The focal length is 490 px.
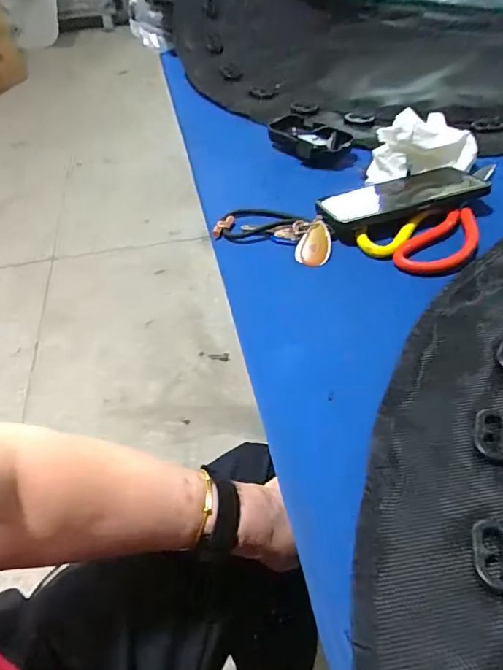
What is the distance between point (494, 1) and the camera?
901 mm

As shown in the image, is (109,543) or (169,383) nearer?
(109,543)

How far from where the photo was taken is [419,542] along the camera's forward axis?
0.929ft

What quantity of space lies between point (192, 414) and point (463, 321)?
2.937ft

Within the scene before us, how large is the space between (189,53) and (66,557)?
0.800 metres

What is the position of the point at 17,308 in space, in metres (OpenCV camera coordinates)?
(-0.739, -0.085, 1.538)

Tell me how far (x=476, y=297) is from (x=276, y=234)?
19.8 centimetres

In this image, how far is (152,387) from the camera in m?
1.290

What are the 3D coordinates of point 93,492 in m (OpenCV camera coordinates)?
(-0.108, 0.107, 0.333)

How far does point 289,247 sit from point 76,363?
102.1 cm

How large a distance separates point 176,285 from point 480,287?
4.025ft

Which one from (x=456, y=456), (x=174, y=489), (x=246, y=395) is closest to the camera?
(x=456, y=456)

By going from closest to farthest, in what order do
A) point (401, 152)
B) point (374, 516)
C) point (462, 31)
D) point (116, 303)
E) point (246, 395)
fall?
point (374, 516)
point (401, 152)
point (462, 31)
point (246, 395)
point (116, 303)

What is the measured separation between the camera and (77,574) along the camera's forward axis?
436 mm

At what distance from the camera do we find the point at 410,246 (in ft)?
1.543

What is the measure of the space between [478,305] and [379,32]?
0.687 meters

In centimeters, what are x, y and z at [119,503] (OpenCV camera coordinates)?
(-9.3, 11.8, 34.1)

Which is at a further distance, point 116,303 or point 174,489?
point 116,303

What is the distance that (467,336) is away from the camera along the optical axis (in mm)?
388

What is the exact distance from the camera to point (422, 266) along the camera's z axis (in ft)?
1.471

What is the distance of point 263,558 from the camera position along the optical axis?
1.414 ft

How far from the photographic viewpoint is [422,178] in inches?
22.02

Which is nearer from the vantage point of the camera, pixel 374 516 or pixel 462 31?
pixel 374 516
